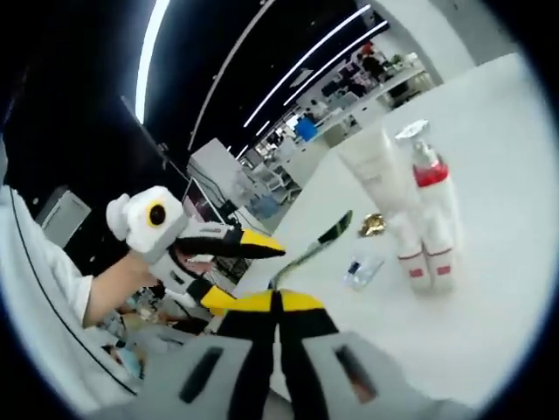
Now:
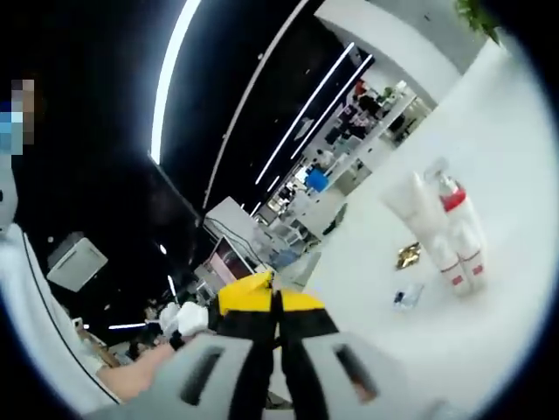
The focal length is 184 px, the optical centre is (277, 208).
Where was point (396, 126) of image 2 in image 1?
[398, 93]
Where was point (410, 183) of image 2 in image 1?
[375, 141]
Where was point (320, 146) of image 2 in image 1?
[316, 97]
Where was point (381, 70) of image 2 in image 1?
[394, 37]
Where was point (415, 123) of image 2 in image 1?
[417, 95]
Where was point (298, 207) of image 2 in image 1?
[283, 154]
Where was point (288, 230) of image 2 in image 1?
[271, 176]
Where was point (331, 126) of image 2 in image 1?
[330, 79]
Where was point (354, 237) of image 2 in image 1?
[326, 192]
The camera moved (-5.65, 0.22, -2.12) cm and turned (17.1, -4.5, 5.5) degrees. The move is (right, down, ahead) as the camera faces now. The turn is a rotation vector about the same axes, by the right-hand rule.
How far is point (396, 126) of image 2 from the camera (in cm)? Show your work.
In image 1: (398, 93)
Lens distortion: too large to triangulate
Depth by eye ≈ 244.6 cm
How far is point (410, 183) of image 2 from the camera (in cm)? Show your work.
In image 1: (375, 141)
Lens distortion: too large to triangulate
Depth by eye ≈ 16.9 cm
